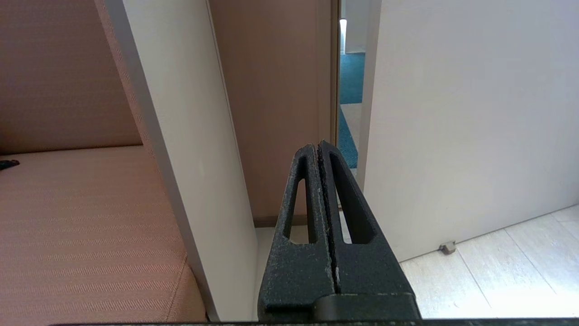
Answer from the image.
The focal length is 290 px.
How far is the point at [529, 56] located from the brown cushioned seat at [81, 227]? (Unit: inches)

The actual distance between the point at [529, 56] and the brown cushioned seat at [81, 227] is close to 39.1 inches.

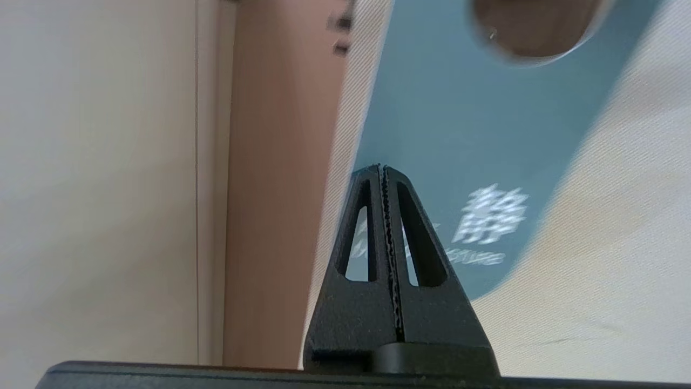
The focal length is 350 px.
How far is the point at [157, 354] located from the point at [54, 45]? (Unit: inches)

The actual distance between the point at [157, 354] and the point at [54, 45] is close to 19.3 inches.

